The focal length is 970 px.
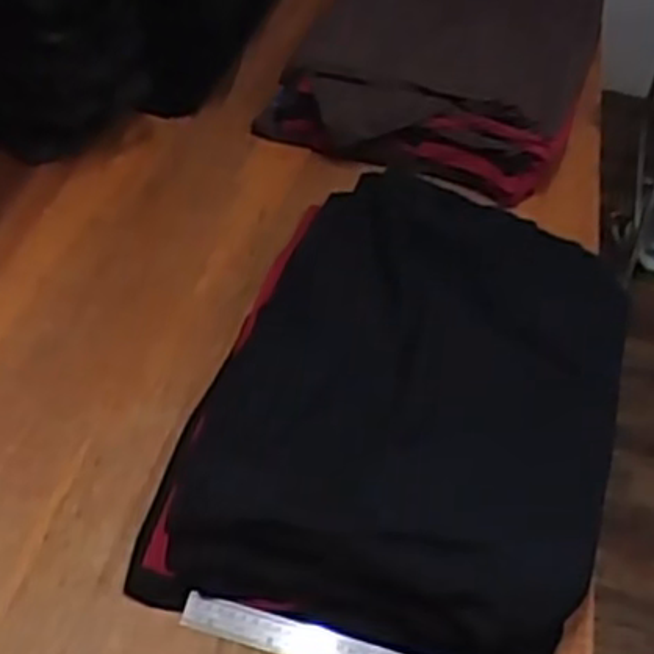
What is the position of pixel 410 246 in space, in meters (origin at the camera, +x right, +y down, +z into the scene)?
(0.091, -0.087, 1.046)

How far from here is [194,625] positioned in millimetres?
791

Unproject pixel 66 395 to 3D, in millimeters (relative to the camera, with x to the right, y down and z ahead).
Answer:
(-249, 65, 932)

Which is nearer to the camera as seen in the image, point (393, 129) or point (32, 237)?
point (32, 237)

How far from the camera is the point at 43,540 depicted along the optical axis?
0.830 meters

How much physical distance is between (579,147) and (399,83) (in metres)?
0.310

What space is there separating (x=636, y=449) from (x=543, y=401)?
112.0 centimetres

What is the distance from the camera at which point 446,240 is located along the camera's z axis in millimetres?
1062

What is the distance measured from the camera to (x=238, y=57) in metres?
1.279

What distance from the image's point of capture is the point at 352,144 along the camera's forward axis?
48.22 inches

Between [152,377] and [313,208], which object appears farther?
[313,208]

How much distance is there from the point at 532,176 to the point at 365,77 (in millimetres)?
245

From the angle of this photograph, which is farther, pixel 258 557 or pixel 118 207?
pixel 118 207

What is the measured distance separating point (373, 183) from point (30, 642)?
0.624m

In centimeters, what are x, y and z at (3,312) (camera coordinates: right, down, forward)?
(-32.2, -1.5, 97.1)

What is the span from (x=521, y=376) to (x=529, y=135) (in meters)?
0.394

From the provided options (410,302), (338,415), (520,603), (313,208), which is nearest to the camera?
(520,603)

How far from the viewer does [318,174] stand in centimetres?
123.4

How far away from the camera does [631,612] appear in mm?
1717

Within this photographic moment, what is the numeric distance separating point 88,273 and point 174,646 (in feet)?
1.395

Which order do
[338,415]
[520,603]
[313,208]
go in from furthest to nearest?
[313,208]
[338,415]
[520,603]

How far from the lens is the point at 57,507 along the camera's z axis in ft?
2.792

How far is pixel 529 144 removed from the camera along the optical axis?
123.2cm
